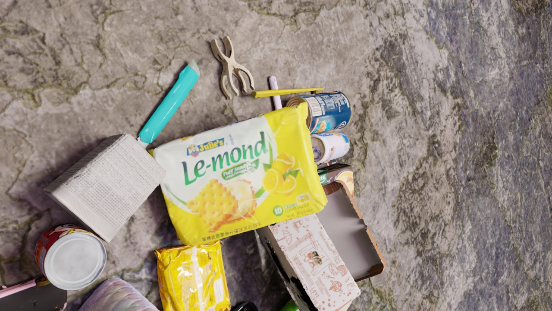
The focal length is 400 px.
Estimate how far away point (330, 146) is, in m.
0.718
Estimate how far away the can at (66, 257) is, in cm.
48.2
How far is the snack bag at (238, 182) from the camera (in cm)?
58.4
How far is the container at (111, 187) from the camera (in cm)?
51.2
